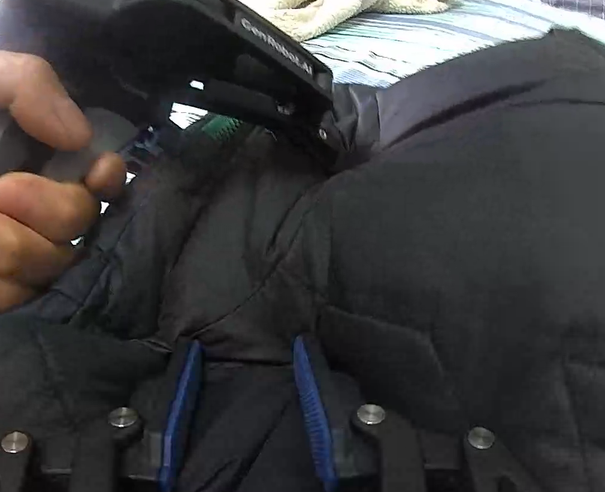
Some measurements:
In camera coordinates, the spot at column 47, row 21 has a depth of 9 centimeters.
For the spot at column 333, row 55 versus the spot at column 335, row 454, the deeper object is the spot at column 333, row 55.
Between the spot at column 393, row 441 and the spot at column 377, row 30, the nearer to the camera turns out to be the spot at column 393, row 441.
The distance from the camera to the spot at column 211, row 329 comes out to 13 centimeters.
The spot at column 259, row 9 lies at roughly 53 centimeters from the camera.
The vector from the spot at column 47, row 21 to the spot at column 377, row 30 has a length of 59 centimeters.
